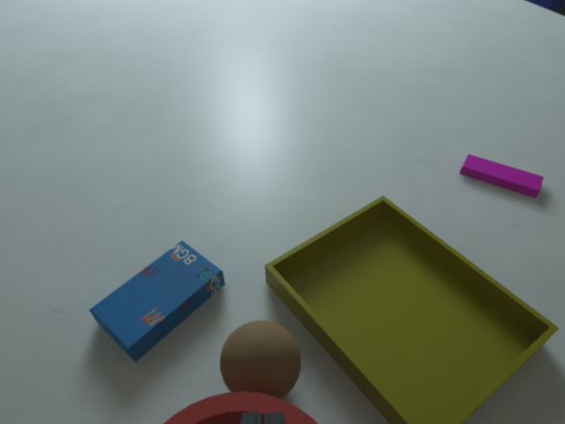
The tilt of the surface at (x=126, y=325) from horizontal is 0 degrees.
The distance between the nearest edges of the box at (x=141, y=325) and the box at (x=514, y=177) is 8.4 inches.
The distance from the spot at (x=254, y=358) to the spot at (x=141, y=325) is 3.1 inches.
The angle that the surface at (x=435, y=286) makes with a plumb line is 90 degrees.
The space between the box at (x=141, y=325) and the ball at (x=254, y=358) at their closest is 1.6 inches.
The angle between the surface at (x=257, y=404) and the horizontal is 0 degrees.
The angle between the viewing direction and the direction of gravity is 44 degrees.
